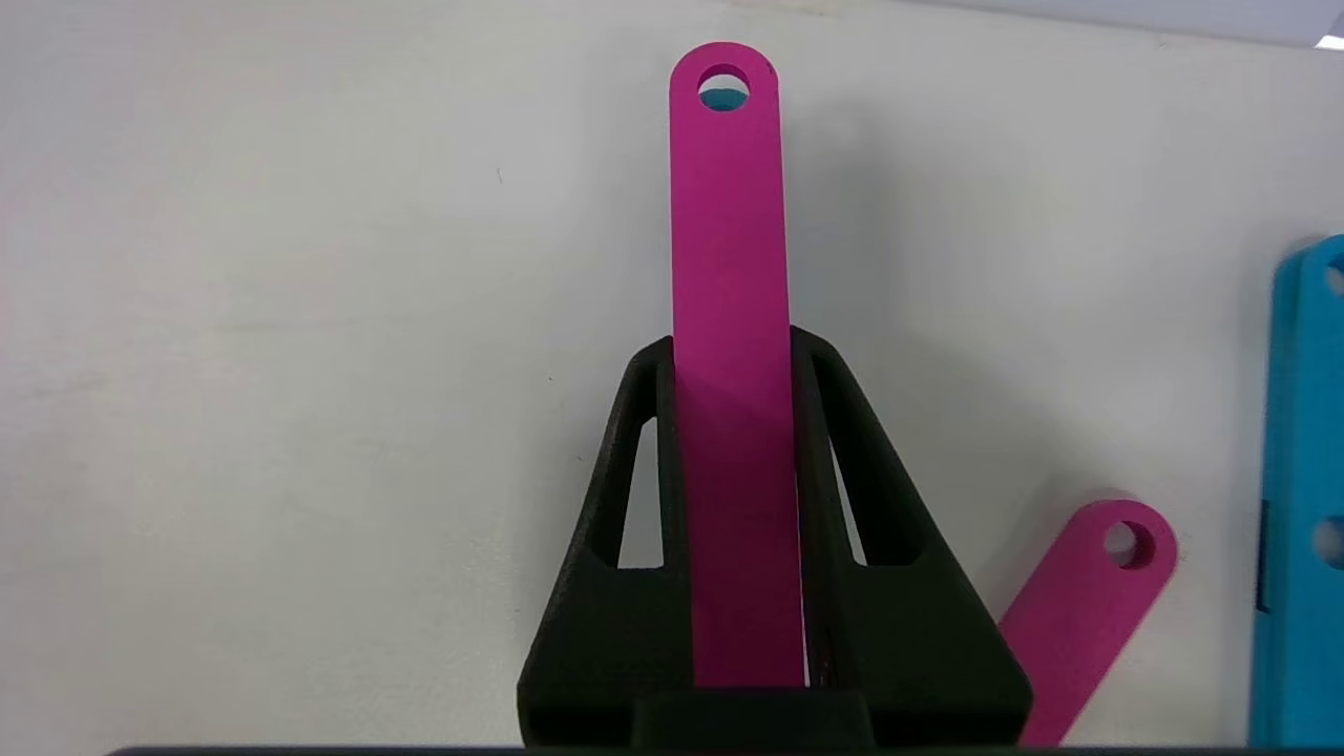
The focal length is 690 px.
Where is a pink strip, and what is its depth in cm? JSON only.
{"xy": [726, 261], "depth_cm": 12.1}
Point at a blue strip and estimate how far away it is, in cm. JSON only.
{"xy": [1302, 505], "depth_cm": 12.4}
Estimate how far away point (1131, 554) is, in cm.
13.3
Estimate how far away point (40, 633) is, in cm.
15.3
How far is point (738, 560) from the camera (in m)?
0.116
